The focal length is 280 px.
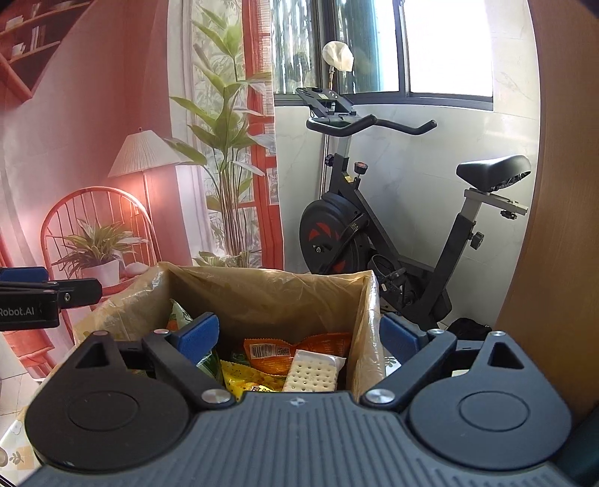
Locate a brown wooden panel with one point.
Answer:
(554,187)

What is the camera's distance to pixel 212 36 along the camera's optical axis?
2.317 ft

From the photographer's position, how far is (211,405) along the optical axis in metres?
0.053

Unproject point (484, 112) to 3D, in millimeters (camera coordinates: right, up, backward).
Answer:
(686, 491, -768)

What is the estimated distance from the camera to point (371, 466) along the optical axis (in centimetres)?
3.6

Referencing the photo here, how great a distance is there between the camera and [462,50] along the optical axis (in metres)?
0.829

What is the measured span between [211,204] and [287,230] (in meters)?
0.653

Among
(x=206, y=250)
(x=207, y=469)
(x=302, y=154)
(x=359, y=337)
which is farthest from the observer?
(x=302, y=154)

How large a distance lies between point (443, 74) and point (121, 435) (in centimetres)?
143.3

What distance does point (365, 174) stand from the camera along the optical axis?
4.540 feet

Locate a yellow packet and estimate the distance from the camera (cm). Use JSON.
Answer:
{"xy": [251, 380], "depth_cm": 27.6}

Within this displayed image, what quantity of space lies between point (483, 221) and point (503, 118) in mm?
409

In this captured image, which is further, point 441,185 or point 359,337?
point 441,185

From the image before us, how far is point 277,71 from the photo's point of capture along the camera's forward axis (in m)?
1.404

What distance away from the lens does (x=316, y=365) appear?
0.264 meters

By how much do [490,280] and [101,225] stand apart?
4.702 feet

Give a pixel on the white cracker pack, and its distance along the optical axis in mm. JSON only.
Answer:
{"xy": [315, 371], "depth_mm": 259}

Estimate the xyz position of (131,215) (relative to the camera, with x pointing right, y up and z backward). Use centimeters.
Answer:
(-52.2, 9.7, -76.8)

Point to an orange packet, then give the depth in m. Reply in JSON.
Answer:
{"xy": [277, 350], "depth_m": 0.306}

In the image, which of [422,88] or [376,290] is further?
[422,88]

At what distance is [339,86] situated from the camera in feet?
4.754
